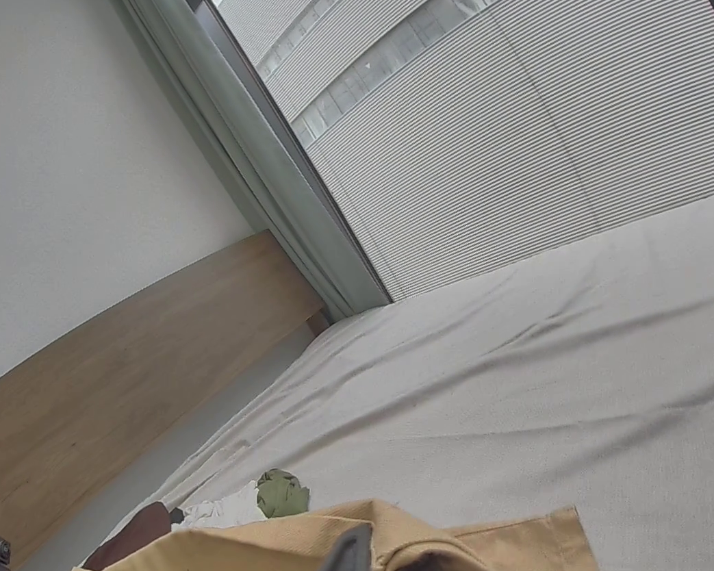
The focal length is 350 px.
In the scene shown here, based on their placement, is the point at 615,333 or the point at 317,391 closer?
the point at 615,333

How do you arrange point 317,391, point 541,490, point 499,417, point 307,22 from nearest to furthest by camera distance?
1. point 541,490
2. point 499,417
3. point 317,391
4. point 307,22

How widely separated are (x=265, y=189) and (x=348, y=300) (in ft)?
1.714

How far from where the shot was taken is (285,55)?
48.31 inches

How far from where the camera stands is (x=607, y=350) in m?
0.369

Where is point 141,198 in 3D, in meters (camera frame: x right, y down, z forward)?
(-0.766, -0.327, 1.167)

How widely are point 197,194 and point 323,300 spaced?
655mm

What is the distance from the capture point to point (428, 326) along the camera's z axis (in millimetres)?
827

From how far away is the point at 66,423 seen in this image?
0.731 m

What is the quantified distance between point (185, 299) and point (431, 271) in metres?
0.828

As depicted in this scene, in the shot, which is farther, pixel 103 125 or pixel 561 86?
pixel 103 125

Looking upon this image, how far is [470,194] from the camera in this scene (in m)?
1.062

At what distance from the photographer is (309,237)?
1.300 meters

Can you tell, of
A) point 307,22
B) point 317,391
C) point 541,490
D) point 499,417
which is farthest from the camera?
point 307,22

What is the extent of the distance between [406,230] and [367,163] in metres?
0.269

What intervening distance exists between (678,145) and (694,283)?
0.604 meters

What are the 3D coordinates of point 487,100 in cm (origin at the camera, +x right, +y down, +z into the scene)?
(36.1, -53.6, 93.2)

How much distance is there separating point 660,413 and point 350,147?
1195 mm

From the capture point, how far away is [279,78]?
4.209ft

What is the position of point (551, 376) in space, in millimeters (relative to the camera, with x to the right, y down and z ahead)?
(240, 106, 389)

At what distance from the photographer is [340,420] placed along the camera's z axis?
60.2 cm

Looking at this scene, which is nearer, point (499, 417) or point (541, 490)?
point (541, 490)

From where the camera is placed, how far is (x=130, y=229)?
1106 mm
